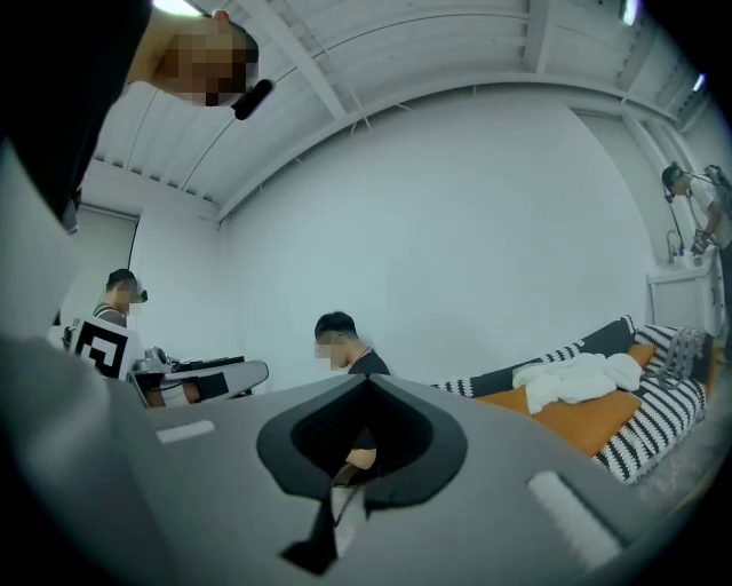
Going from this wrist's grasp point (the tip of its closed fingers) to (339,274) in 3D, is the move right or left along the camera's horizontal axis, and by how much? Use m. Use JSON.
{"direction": "left", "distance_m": 0.186}

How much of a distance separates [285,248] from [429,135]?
4.616 feet

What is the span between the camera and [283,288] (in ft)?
4.240

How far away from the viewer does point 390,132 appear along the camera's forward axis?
106.5 cm

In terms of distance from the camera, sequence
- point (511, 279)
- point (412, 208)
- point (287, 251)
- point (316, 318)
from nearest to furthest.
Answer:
point (511, 279) < point (412, 208) < point (316, 318) < point (287, 251)

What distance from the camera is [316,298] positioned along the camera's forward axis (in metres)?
1.162

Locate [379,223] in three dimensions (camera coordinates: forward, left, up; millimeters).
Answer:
(1038, -65, 421)

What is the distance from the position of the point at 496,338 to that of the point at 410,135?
1.455 m

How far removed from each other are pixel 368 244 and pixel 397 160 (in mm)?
646

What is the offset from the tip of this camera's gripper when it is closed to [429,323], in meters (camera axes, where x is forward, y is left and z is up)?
(0.778, -0.330, -0.119)

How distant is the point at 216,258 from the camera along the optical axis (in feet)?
5.233

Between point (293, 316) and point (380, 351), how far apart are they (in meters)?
0.703

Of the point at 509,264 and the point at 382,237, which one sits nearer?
the point at 509,264

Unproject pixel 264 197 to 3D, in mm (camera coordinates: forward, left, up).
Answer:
(1525, 1092, 983)

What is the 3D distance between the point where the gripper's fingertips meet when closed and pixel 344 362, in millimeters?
723

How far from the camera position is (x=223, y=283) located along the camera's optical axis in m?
1.610

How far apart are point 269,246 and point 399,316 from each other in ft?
4.189

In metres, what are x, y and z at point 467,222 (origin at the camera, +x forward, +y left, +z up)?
(0.848, -0.546, 0.380)

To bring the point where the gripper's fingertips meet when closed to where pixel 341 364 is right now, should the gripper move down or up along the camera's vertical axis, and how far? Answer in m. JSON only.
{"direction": "down", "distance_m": 0.290}

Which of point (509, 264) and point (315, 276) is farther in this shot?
point (315, 276)

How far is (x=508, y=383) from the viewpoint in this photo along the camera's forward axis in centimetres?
63.9

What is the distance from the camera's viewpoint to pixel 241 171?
135.5cm

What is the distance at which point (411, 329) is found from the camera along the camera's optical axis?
91.6cm

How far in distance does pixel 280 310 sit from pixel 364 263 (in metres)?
0.782

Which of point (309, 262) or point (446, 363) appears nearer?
point (446, 363)

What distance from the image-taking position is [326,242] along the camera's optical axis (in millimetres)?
1169

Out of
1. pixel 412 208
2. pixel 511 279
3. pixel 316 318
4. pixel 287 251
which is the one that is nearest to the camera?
pixel 511 279
